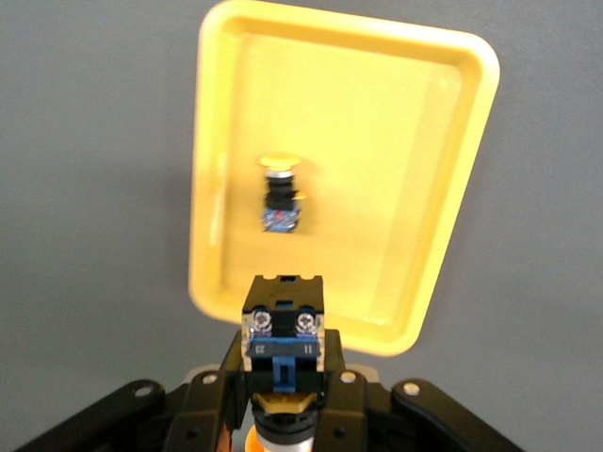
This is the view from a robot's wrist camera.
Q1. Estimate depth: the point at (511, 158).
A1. It's 35.2 cm away.

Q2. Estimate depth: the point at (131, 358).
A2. It's 51.5 cm away.

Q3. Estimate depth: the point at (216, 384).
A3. It's 11.4 cm away.

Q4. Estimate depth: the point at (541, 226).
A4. It's 36.9 cm away.

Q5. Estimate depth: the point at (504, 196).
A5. It's 36.5 cm away.

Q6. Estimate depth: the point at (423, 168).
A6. It's 36.7 cm away.

